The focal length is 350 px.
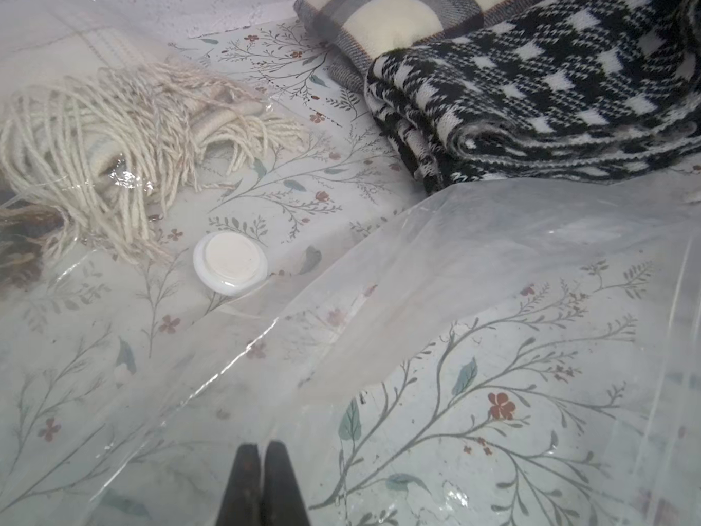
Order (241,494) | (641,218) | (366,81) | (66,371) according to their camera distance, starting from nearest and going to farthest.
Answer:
1. (241,494)
2. (66,371)
3. (641,218)
4. (366,81)

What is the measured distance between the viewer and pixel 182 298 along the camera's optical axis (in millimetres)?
214

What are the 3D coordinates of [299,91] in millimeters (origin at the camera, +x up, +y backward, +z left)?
(174, -371, 58)

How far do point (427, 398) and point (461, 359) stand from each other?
3.3 centimetres

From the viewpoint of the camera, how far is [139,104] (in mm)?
233

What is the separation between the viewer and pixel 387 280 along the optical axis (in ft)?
0.821

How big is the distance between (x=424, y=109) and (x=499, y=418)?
20.8 centimetres

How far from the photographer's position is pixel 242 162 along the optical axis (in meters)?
0.295

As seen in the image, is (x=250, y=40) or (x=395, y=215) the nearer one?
(x=395, y=215)

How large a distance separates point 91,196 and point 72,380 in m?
0.117

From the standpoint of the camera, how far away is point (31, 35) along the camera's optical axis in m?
0.239

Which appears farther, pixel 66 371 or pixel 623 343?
pixel 623 343

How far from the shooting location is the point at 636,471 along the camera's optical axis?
21.1 cm

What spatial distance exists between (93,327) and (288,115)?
0.255 metres

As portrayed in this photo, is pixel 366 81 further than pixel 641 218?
Yes

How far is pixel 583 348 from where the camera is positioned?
0.247 m

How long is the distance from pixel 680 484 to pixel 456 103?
237 mm

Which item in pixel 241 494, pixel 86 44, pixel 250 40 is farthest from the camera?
pixel 250 40

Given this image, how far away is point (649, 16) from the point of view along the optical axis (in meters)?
0.367

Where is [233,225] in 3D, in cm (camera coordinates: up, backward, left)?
(2.8, -25.5, 9.2)

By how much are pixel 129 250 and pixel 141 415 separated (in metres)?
0.116

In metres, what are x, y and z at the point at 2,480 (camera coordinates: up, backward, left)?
(-0.106, -0.140, 0.177)

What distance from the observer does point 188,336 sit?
201 millimetres
